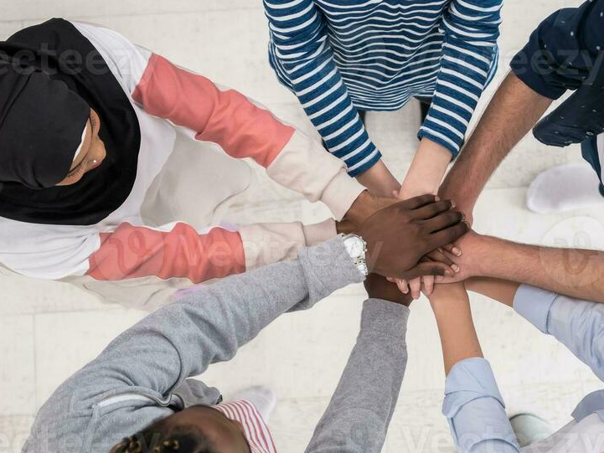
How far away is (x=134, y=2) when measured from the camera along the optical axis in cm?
240

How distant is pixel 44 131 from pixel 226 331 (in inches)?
17.6

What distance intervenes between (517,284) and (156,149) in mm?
827

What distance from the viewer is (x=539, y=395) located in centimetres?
211

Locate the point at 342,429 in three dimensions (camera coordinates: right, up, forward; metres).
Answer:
(0.07, -0.36, 1.35)

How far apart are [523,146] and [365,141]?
0.70 metres

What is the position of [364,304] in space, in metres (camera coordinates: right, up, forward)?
(0.13, -0.16, 1.54)

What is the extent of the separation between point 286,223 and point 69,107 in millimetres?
574

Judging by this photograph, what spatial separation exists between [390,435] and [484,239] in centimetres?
79

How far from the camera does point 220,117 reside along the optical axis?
1.67 meters

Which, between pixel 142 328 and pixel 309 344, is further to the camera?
pixel 309 344

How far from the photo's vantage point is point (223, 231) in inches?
67.4

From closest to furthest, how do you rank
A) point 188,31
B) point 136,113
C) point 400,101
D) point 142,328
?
point 142,328 → point 136,113 → point 400,101 → point 188,31

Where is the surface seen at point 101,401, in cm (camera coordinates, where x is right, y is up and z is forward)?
(-31, -27, 123)

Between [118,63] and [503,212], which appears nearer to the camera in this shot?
[118,63]

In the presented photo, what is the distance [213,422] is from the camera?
4.16ft

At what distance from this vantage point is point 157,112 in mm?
1660

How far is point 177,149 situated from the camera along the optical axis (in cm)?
183

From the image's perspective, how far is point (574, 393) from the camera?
2.09m

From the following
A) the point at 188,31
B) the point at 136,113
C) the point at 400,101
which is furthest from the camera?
the point at 188,31

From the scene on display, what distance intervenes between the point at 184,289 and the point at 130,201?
0.84 ft

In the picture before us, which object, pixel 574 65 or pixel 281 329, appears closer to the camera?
pixel 574 65

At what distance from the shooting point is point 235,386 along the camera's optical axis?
7.30ft
